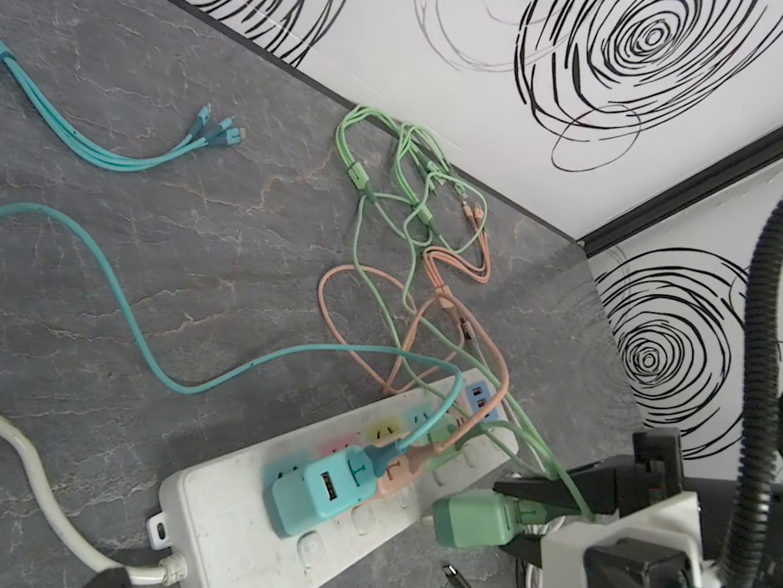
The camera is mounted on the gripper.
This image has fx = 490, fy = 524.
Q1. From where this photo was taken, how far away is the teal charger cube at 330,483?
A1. 0.242m.

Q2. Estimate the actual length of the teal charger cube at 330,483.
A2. Around 0.055m long.

